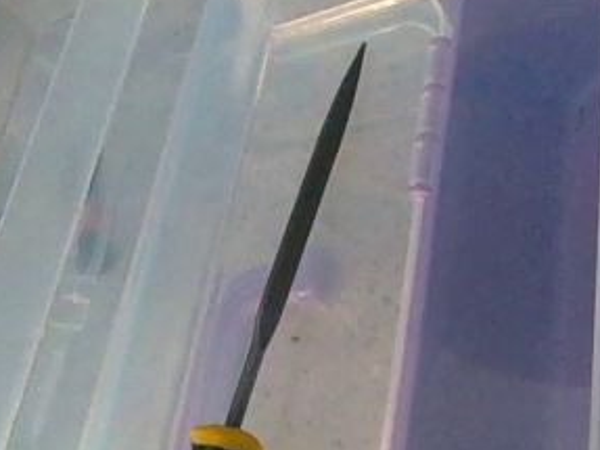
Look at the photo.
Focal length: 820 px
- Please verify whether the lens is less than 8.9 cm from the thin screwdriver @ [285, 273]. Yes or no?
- no
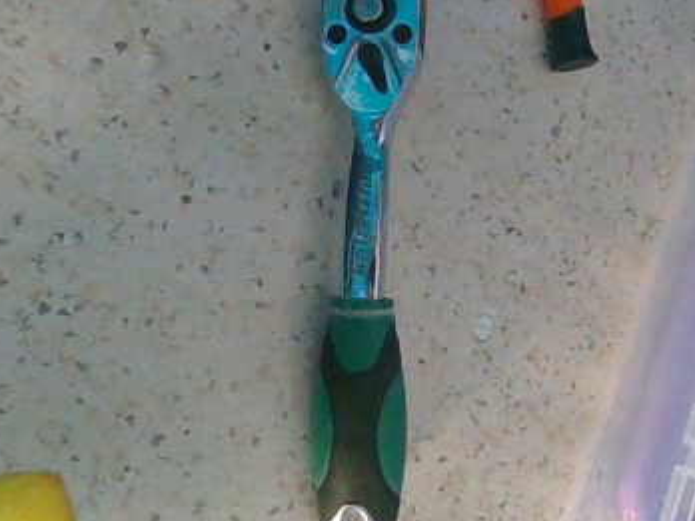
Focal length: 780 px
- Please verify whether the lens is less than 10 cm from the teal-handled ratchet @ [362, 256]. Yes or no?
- no
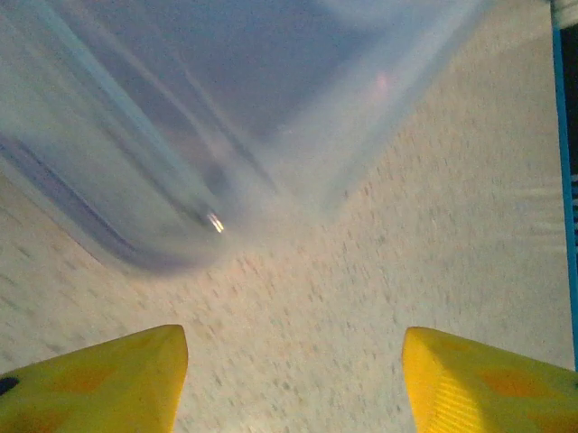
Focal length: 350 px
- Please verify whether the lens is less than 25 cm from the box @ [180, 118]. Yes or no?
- yes
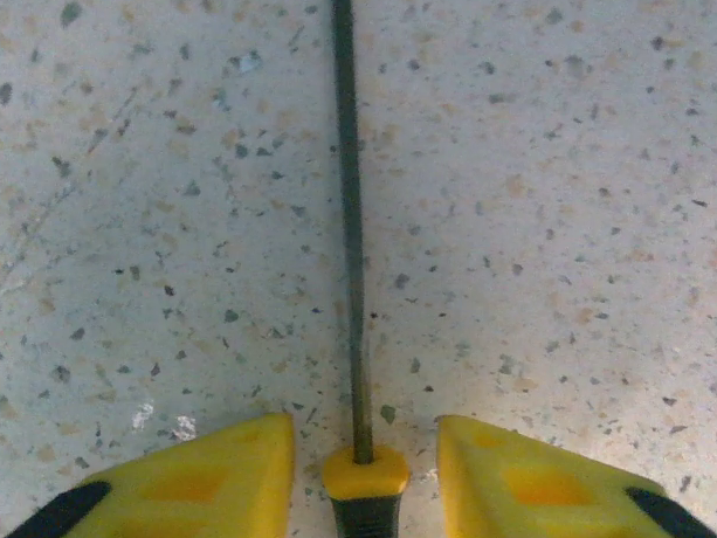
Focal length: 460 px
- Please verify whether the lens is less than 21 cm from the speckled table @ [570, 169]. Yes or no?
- yes
